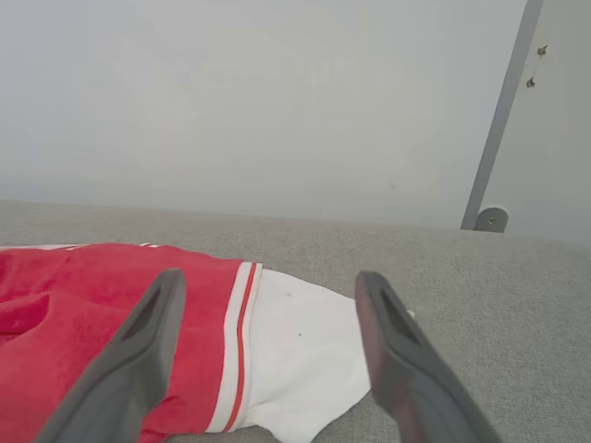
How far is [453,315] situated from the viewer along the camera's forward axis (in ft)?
1.054

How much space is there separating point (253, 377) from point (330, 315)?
7.8cm

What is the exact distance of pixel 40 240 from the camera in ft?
1.305

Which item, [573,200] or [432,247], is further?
[573,200]

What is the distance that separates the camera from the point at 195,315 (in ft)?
0.918

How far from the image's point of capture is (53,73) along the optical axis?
537 mm

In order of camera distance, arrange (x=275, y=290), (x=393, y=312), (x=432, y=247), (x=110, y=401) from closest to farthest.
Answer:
(x=110, y=401) → (x=393, y=312) → (x=275, y=290) → (x=432, y=247)

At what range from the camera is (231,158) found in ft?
1.900

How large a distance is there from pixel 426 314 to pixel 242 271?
138 millimetres

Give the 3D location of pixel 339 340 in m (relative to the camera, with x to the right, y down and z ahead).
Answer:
(0.029, 0.077, 0.282)

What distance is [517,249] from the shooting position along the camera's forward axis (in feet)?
1.327

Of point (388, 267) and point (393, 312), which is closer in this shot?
point (393, 312)

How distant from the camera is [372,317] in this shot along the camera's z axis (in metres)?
0.096

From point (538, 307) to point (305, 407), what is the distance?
206 millimetres

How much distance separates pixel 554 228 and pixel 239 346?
56.6cm

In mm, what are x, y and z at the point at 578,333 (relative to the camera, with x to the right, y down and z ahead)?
(201, 79, 315)

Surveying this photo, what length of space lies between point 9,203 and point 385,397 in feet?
1.698

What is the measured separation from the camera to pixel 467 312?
326 mm

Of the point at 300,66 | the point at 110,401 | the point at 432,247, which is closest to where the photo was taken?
the point at 110,401

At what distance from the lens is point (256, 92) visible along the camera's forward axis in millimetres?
532

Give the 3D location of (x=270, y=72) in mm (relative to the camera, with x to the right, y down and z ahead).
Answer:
(-30, -176, 519)

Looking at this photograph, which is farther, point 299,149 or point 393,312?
point 299,149

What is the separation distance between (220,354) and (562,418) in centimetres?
20.3
